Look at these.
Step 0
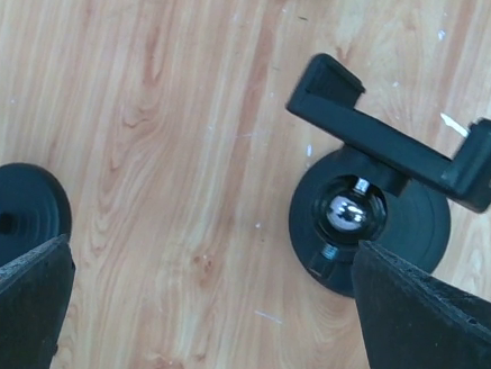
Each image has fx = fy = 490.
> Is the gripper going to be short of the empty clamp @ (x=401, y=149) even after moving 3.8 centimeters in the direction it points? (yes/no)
no
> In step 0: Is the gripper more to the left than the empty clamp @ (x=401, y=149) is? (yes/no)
yes
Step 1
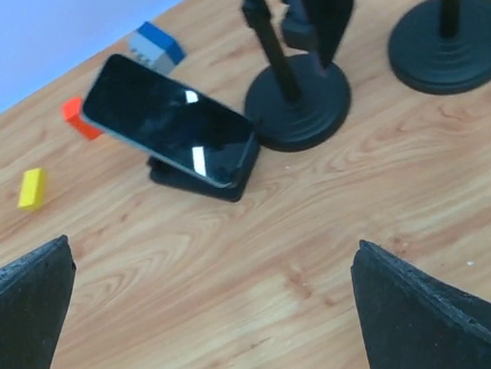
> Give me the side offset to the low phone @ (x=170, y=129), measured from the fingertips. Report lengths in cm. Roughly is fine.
4 centimeters to the left
